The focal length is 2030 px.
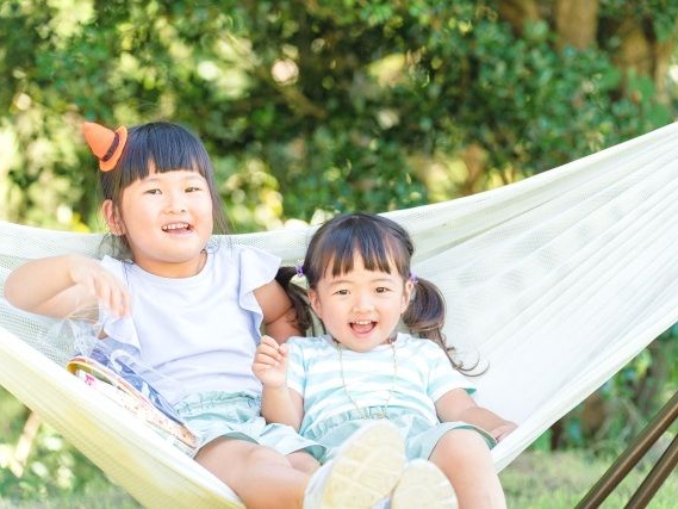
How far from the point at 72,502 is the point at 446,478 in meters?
2.95

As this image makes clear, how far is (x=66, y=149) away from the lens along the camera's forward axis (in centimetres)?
650

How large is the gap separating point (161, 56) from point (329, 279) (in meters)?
2.20

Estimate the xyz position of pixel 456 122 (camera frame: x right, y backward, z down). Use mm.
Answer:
(360, -6192, -403)

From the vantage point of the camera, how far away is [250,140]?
6409mm

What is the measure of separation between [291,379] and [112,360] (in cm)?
39

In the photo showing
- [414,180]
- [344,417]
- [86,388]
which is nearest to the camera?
[86,388]

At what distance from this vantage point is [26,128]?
6.57 metres

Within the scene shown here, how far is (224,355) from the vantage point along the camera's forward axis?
3.72 metres

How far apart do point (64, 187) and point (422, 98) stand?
1.27 metres

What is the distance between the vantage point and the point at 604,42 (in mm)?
6414

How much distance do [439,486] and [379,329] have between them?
2.79 ft

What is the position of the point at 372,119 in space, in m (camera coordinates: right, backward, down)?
(0.10, -6.29, -0.42)

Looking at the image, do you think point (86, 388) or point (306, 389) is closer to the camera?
point (86, 388)

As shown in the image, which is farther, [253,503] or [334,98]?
[334,98]

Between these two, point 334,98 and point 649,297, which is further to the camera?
point 334,98

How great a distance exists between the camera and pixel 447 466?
315cm

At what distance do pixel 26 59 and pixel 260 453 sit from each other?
120 inches

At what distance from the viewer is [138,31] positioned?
5733mm

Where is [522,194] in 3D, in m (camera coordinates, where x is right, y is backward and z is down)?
(0.37, -4.06, -0.12)

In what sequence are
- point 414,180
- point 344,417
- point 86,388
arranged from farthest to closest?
point 414,180
point 344,417
point 86,388

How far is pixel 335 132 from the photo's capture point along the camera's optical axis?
628cm

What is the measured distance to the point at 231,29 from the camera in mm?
5487
